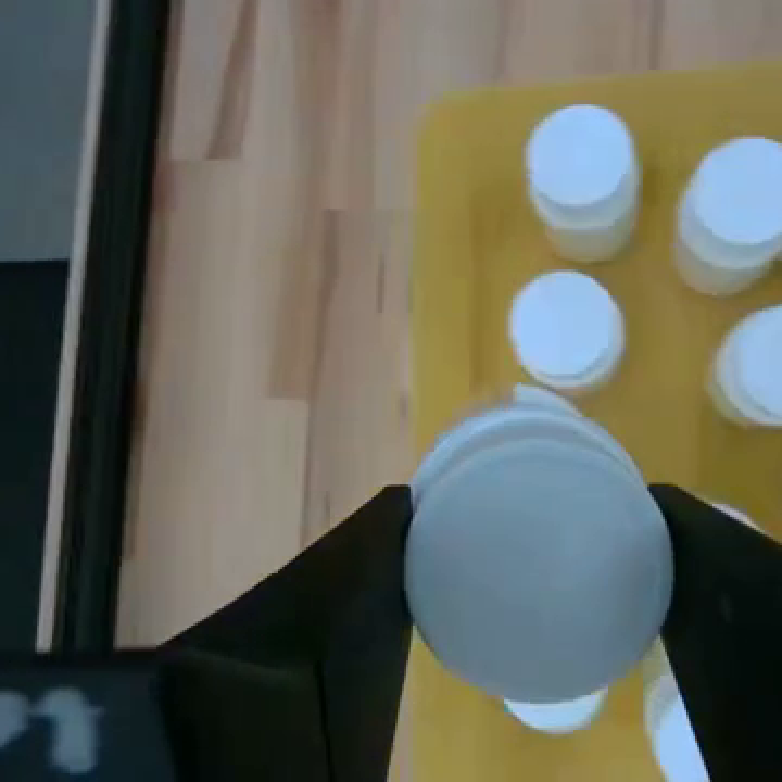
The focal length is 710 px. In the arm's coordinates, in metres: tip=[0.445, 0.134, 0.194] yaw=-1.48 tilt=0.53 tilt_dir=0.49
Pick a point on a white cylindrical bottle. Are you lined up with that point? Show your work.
White cylindrical bottle: pixel (583, 161)
Spot straight below the gripper: (539, 520)
Error right in the picture ≈ 0.000 m
Error up in the picture ≈ 0.114 m
Picture right, in the arm's axes = (cos(yaw), sin(yaw)) = (cos(-1.48), sin(-1.48)) = (0.091, -0.996)
Picture up, in the arm's axes = (-sin(yaw), cos(yaw)) = (0.996, 0.091)
Move = error right * picture right + error up * picture up = 0.000 * (0.091, -0.996) + 0.114 * (0.996, 0.091) = (0.114, 0.010) m
Target = tip + move = (0.445, 0.134) + (0.114, 0.010) = (0.559, 0.144) m
Length of the move = sqrt(0.114^2 + 0.010^2) = 0.114 m
Lined up (within 0.02 m)? 0.114 >= 0.02, so no
